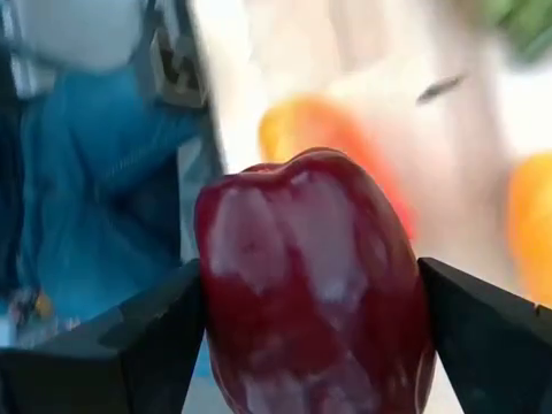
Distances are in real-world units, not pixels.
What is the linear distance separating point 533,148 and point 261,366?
7.38 inches

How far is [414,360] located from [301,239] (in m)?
0.040

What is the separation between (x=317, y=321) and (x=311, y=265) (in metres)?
0.013

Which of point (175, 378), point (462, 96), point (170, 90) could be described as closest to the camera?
point (175, 378)

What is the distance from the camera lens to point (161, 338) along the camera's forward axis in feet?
0.236

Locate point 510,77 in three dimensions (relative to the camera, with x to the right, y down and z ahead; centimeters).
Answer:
(12.4, -6.9, 19.6)

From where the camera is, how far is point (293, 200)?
0.086 metres

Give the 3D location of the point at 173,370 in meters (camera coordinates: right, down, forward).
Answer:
(-0.022, 0.035, 0.078)

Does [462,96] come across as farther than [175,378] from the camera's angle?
Yes

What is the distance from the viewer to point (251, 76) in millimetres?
275

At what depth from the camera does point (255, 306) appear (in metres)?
0.085

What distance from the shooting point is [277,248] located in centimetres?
8.4

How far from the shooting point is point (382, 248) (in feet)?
0.279

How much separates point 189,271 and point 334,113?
0.485 feet

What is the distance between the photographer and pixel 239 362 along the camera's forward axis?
89mm

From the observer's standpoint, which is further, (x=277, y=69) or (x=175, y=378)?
(x=277, y=69)

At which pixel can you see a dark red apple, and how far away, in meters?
(307,288), 0.082 meters

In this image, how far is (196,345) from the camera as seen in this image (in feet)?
0.299
